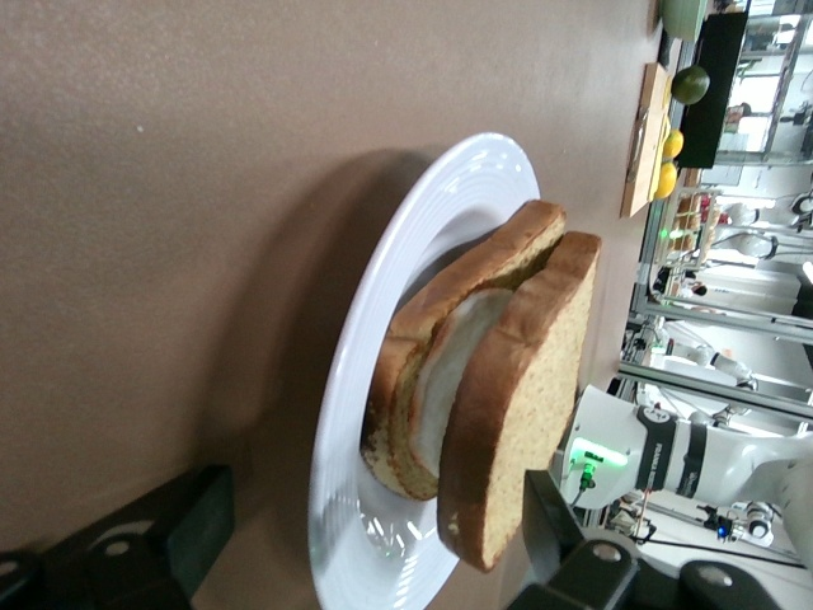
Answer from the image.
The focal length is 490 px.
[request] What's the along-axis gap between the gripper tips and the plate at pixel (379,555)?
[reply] Roughly 3.1 cm
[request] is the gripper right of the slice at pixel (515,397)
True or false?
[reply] False
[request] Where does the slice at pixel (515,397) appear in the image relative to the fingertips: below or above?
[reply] Above
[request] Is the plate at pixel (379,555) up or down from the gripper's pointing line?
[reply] Down
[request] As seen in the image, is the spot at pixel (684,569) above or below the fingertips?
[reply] Below
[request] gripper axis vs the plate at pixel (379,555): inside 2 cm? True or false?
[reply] False
